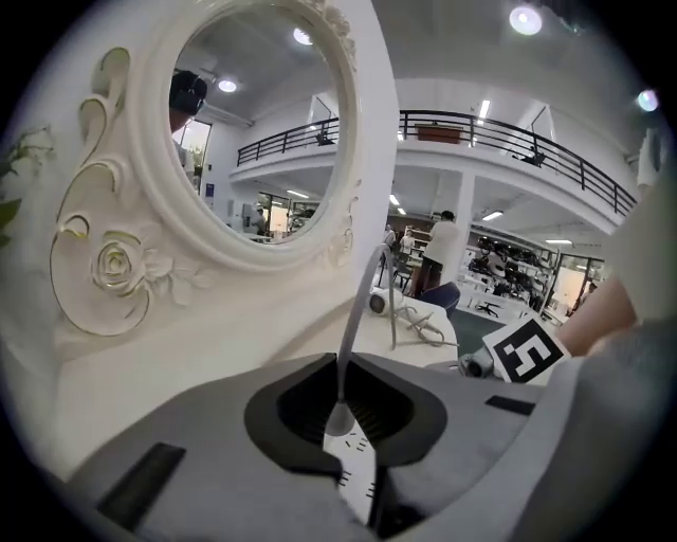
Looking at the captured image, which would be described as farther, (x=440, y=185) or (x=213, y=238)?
(x=440, y=185)

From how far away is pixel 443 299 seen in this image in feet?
2.563

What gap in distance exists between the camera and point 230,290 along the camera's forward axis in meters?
0.224

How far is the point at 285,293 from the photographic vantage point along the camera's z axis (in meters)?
0.330

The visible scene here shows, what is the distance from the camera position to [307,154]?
10.836 feet

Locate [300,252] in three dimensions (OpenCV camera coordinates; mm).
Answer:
(-85, -42, 340)

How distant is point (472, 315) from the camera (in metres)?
2.850

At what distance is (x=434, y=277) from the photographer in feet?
8.459

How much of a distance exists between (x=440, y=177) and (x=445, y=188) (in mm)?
702

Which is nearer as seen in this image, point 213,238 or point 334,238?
point 213,238

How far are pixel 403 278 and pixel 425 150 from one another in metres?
2.890

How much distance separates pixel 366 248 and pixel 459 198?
2662mm

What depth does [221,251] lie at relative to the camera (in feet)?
0.621

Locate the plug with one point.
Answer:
(339, 422)

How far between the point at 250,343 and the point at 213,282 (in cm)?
10.7

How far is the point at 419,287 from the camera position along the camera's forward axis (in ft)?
8.998

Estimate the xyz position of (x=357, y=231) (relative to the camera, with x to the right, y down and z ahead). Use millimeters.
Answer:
(65, -154, 598)

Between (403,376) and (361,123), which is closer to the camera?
(403,376)
